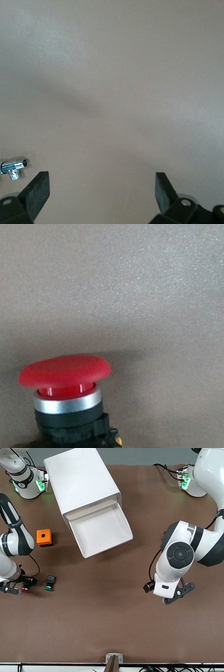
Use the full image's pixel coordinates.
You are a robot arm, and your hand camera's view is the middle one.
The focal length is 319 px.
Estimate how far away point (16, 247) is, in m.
0.15
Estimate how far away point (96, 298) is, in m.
0.15
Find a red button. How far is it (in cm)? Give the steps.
Pixel: (65, 372)
Endpoints: (19, 377), (105, 377)
Apparent size = 105 - 19 = 86 px
Physical size ≈ 3.6 cm
Distance from the camera = focal length × physical size / apparent size = 319 × 3.6 / 86 = 13.4 cm
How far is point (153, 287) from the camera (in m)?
0.15
